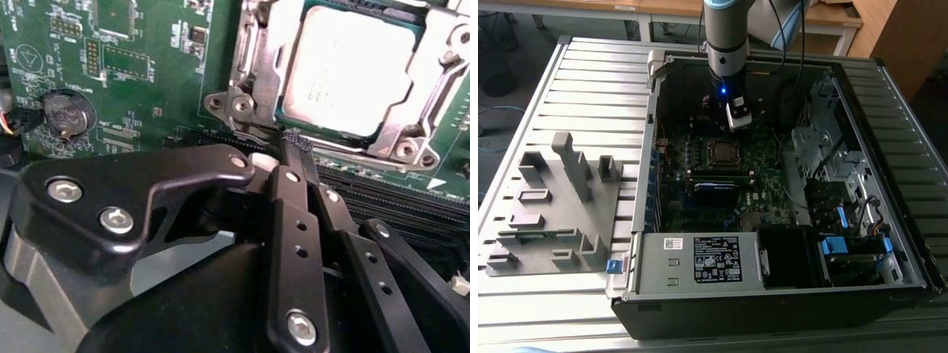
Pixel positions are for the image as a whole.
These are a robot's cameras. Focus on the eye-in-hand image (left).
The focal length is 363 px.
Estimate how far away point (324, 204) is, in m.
0.12
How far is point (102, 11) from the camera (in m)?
0.14
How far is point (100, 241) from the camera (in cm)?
6.6
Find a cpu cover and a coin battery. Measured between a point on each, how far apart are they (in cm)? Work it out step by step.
Cpu cover: pixel (417, 76), depth ≈ 13.0 cm
Coin battery: pixel (68, 114), depth ≈ 16.3 cm
Difference in the image plane ≈ 14.5 cm
Depth difference = 16.3 − 13.0 = 3.3 cm
Straight-line distance = √(difference in the image plane² + depth difference²) = √(14.5² + 3.3²) = 14.9 cm
